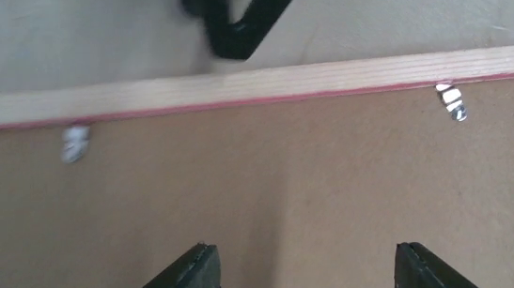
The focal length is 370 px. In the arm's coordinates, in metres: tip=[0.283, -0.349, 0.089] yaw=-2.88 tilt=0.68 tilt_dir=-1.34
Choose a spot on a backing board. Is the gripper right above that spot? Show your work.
Backing board: pixel (301, 190)
Going straight down, the gripper lands at: (304, 248)
Error right in the picture ≈ -0.002 m
Error up in the picture ≈ 0.025 m
Picture right, in the arm's axes = (cos(yaw), sin(yaw)) = (cos(-2.88), sin(-2.88)) = (-0.966, -0.259)
Picture up, in the arm's axes = (-sin(yaw), cos(yaw)) = (0.259, -0.966)
Move = error right * picture right + error up * picture up = -0.002 * (-0.966, -0.259) + 0.025 * (0.259, -0.966) = (0.008, -0.024) m
New position = tip + move = (0.283, -0.349) + (0.008, -0.024) = (0.291, -0.373) m
Length of the move = sqrt(0.008^2 + (-0.024)^2) = 0.025 m
Lined up (within 0.02 m)? 0.025 >= 0.02, so no
